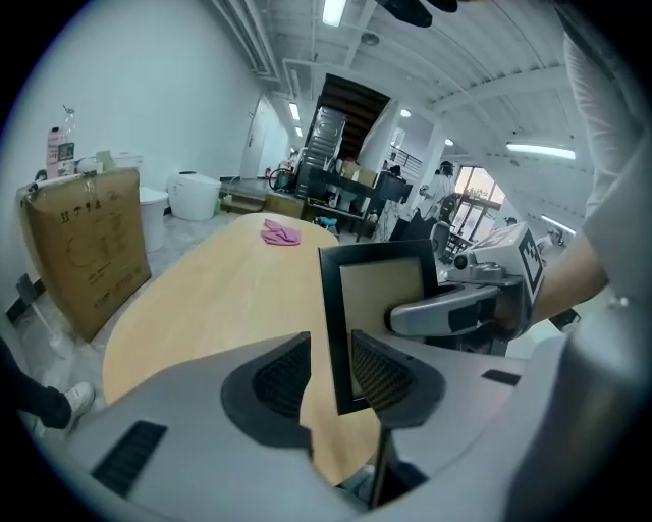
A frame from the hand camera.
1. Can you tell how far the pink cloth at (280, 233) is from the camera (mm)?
570 mm.
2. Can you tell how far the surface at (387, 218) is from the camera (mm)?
2432 mm.
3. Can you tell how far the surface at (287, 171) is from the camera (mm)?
2813 mm.
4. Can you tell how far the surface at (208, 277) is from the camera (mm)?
291 mm.
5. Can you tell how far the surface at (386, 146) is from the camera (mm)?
2283 mm.
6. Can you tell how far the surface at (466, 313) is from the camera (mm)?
95 mm.
